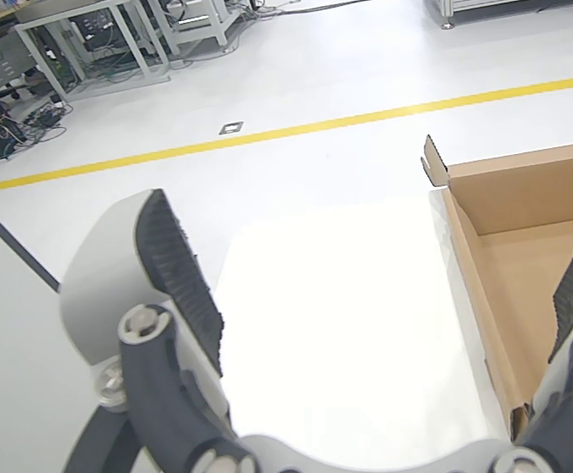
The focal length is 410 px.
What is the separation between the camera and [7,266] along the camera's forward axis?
1.824 feet

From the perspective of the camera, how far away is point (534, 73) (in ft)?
6.17

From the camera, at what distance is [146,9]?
11.853 feet

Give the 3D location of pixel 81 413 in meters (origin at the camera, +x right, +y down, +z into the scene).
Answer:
(-0.278, 0.241, 0.617)

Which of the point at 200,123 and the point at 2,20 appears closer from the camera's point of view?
the point at 200,123

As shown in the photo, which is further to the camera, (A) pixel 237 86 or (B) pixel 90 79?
(B) pixel 90 79

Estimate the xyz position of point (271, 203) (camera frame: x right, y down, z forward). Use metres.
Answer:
(-0.062, -0.141, 1.752)

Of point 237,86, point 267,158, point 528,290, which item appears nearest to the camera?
point 528,290

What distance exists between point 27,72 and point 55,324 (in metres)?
4.16

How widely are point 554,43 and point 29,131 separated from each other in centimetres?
365.8

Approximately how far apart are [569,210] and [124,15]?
404.1cm

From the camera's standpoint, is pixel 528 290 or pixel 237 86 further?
pixel 237 86

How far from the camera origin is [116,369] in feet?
0.29

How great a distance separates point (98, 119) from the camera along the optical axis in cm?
308.6

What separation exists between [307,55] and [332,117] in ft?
3.48

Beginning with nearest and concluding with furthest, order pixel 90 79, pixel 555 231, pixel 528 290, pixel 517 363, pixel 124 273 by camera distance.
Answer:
pixel 124 273 → pixel 517 363 → pixel 528 290 → pixel 555 231 → pixel 90 79

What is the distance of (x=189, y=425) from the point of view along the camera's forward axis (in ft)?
0.24

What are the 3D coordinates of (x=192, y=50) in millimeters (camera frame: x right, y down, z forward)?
(-858, -1692, 3773)

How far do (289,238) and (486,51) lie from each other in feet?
7.82

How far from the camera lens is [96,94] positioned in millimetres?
3504

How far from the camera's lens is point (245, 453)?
69 millimetres

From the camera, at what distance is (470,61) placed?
85.45 inches

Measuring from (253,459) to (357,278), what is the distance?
344mm
